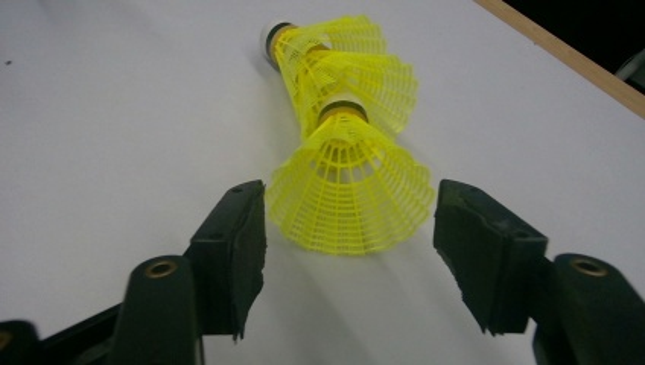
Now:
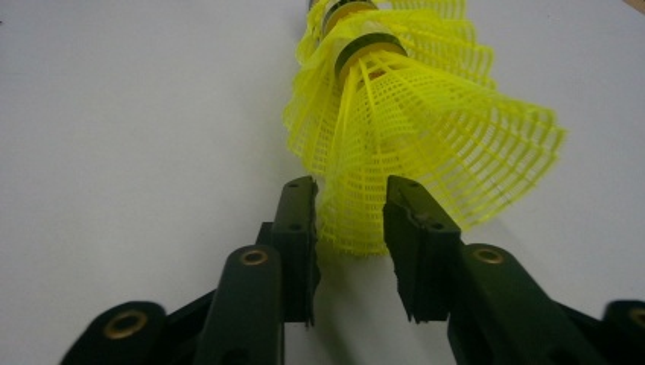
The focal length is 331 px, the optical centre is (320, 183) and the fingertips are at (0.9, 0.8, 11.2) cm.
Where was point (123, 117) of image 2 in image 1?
[119, 124]
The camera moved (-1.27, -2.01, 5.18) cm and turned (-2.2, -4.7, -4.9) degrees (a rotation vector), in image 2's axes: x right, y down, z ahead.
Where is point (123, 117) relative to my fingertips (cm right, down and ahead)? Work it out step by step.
Same point in image 1: (119, 124)
Lens distortion: small
Corrected for the turn = (119, 124) rotated by (2.2, 4.7, 4.9) degrees = (159, 98)
Parallax in x = 159 - 123 = 36 px
Pixels from centre = 159 - 320 = -161 px
Depth = (focal length * move right - pixels from centre * move ahead) / parallax = (331 * (-1.27) - (-161) * 5.18) / 36 = (-420.37 - (-833.98)) / 36 = 413.61 / 36 = 11.5 cm
Right of the camera = (x - centre x) * depth / focal length = (123 - 320) * 11.5 / 331 = -6.8 cm
Down from the camera = (y - centre y) * depth / focal length = (117 - 183) * 11.5 / 331 = -2.3 cm
From the fingertips = (right, down, depth) - fingertips = (-6.8, -2.3, 11.5) - (0.9, 0.8, 11.2) = (-7.7, -3.1, 0.3) cm
Between the fingers? no
